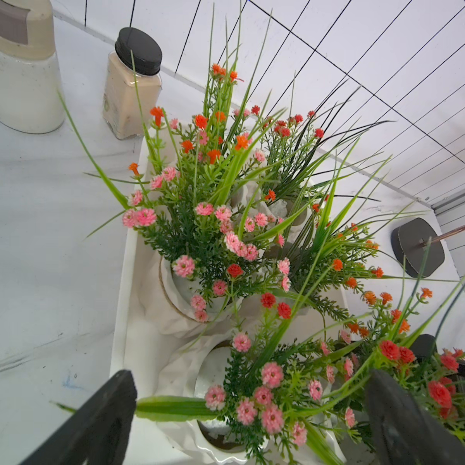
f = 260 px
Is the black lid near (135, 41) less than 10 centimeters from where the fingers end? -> No.
